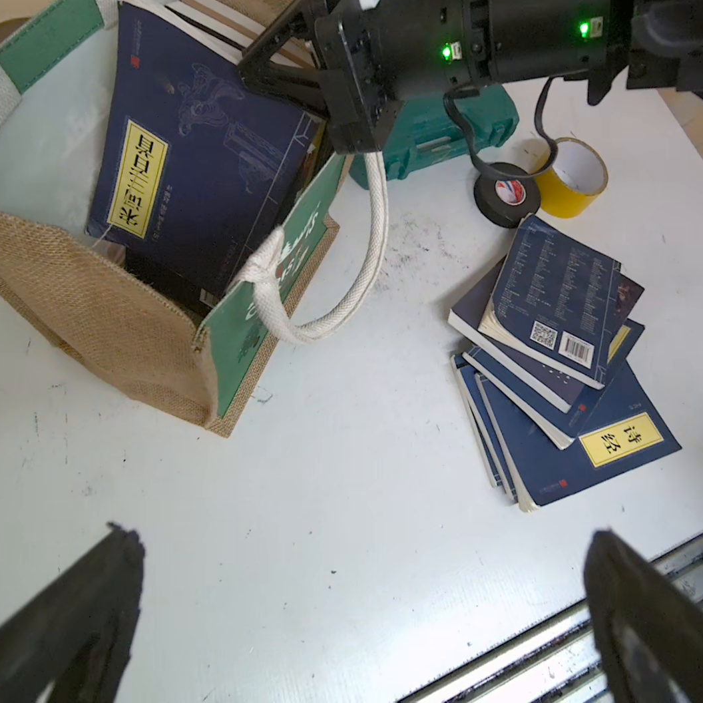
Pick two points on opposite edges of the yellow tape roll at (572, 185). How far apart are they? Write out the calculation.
Actual span ≈ 6.8 cm
Opposite edges: (551, 169), (597, 195)
Span in pixels = √((597 − 551)² + (195 − 169)²) = 53 px
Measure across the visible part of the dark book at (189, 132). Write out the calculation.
Actual span ≈ 17.3 cm
Opposite edges: (130, 251), (232, 49)
Span in pixels = √((232 − 130)² + (251 − 49)²) = 226 px
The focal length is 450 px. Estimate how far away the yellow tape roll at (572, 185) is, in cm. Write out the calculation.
Depth = focal length × actual span ÷ span in pixels = 450 × 6.8 ÷ 53 = 57.7 cm
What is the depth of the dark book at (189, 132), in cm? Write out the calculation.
Depth = focal length × actual span ÷ span in pixels = 450 × 17.3 ÷ 226 = 34.4 cm
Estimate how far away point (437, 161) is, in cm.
57.8
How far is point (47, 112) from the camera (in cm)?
28.3
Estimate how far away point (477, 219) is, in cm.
57.7
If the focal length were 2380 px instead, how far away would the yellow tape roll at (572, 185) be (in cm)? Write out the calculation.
Depth = focal length × actual span ÷ span in pixels = 2380 × 6.8 ÷ 53 = 305.4 cm
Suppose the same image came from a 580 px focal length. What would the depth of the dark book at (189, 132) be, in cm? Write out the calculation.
Depth = focal length × actual span ÷ span in pixels = 580 × 17.3 ÷ 226 = 44.4 cm
